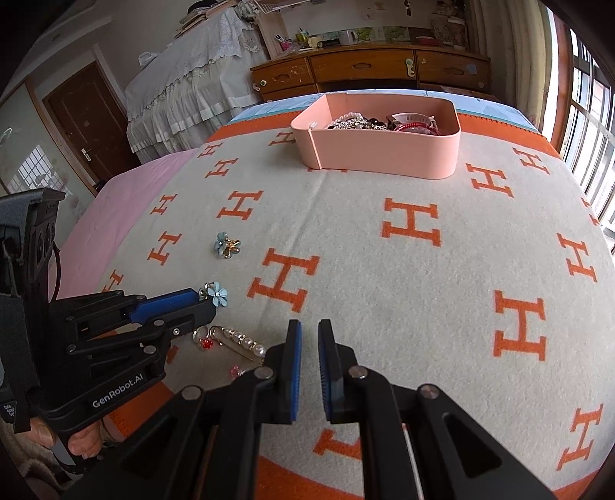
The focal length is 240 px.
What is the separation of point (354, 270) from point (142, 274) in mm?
242

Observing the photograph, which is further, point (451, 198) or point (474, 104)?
point (474, 104)

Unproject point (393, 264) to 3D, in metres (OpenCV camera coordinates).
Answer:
(0.059, 0.000, 0.154)

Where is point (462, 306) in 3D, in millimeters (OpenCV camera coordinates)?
(97, 26, 123)

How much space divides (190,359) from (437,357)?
0.559ft

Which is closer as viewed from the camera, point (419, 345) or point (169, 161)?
point (419, 345)

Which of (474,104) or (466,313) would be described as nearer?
(466,313)

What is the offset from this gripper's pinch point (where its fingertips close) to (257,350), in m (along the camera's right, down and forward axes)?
(-0.034, 0.019, 0.012)

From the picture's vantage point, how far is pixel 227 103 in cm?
105.4

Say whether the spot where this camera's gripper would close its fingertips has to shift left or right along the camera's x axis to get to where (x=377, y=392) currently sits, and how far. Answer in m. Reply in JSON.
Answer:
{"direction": "right", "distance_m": 0.021}

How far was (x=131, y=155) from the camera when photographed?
2127 mm

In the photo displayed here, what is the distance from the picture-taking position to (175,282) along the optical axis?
0.205 metres

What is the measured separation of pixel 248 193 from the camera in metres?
0.250

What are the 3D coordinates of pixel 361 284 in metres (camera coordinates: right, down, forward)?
(0.035, 0.013, 0.152)

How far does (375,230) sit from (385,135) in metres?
0.088

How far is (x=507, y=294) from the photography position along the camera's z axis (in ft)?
0.377

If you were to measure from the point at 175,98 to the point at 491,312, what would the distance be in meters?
1.839

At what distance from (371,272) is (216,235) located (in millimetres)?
157

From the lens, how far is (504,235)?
0.137m

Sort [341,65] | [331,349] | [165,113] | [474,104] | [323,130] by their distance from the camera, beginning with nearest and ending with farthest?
[331,349] < [323,130] < [474,104] < [341,65] < [165,113]

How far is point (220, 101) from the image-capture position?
41.47 inches

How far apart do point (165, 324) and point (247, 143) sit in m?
0.326

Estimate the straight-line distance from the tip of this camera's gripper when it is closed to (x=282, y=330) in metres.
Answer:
0.028

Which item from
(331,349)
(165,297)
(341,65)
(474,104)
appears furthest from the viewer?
(341,65)

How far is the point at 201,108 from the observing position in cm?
111.0

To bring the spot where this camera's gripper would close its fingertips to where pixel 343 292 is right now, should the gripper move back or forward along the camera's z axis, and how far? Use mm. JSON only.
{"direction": "forward", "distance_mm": 23}

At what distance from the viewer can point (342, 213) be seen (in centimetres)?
19.3
